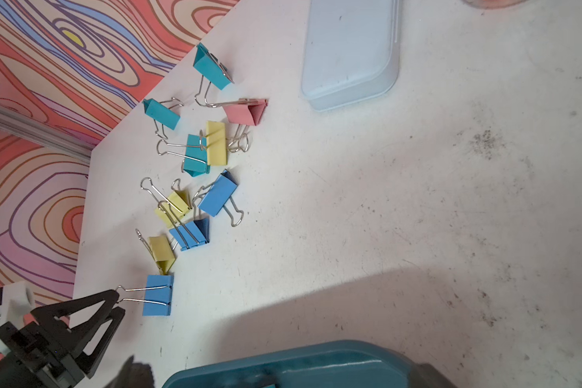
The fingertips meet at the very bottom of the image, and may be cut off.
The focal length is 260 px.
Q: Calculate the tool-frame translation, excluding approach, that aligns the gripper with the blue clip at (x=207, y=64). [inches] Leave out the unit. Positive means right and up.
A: [-4.3, 4.5]
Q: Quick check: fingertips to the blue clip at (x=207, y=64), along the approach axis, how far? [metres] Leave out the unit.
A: 0.357
